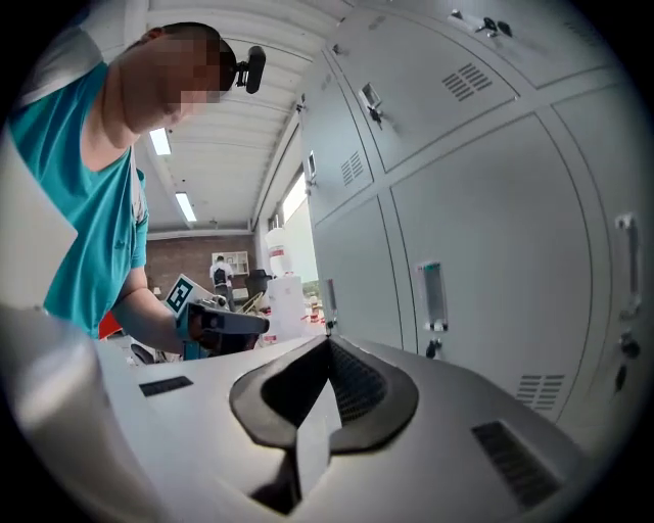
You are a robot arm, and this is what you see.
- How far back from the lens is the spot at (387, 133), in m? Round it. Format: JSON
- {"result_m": 0.24}
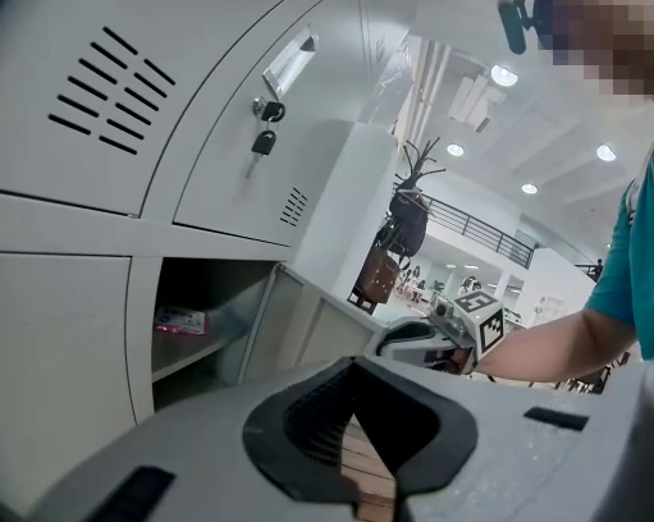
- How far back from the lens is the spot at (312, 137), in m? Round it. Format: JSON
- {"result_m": 0.29}
